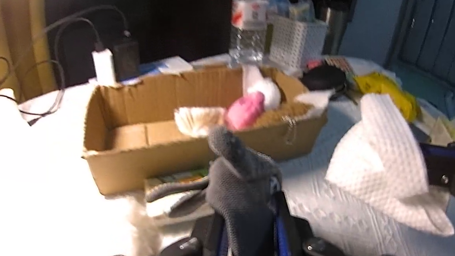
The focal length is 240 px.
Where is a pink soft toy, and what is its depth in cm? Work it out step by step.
Location: (244, 112)
Edge pixels: (225, 121), (263, 103)
Span in pixels = sqrt((263 - 225)**2 + (121 - 103)**2) = 42 px
Physical span ~ 5.1 cm
Distance = focal length * physical span / span in pixels = 240 * 5.1 / 42 = 29.1 cm
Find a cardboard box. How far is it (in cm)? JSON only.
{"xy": [133, 139], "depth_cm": 27.9}
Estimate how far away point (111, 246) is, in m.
0.17
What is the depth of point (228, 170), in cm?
9.8
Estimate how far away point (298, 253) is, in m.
0.08
